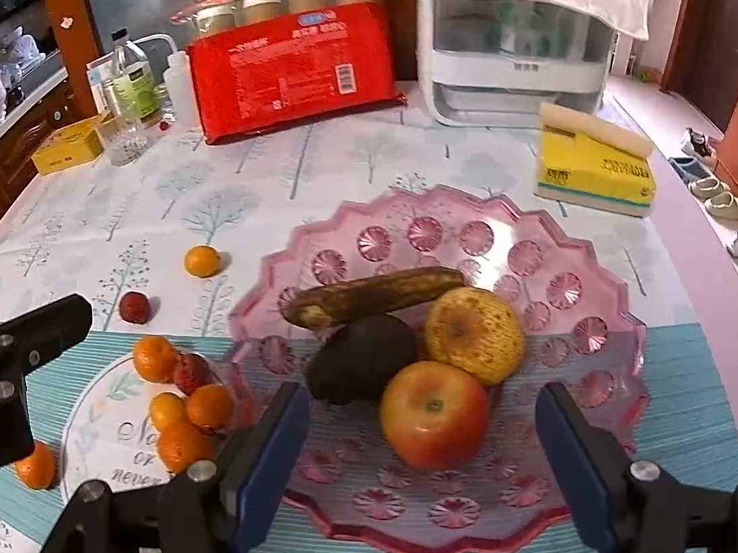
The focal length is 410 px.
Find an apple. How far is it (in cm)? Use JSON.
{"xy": [433, 406], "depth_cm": 22.9}
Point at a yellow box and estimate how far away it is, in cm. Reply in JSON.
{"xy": [82, 146], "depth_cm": 51.3}
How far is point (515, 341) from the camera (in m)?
0.265
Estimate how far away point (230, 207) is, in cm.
43.1
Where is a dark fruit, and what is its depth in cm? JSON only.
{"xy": [373, 349], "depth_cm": 25.6}
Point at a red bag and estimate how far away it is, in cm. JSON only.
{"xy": [257, 76], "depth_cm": 47.3}
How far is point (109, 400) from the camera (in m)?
0.275
